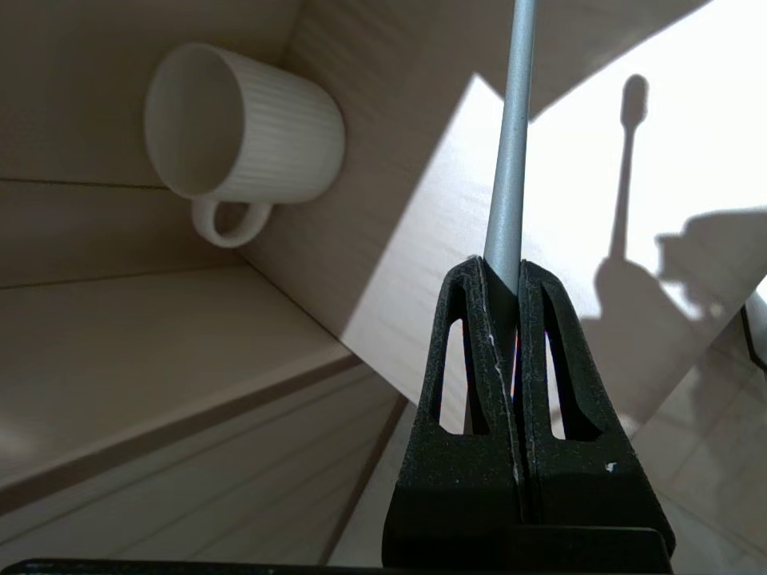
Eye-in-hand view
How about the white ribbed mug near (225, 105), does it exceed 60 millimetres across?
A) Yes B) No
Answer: A
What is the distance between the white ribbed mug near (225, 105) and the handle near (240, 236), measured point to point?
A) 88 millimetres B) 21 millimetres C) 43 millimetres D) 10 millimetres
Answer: A
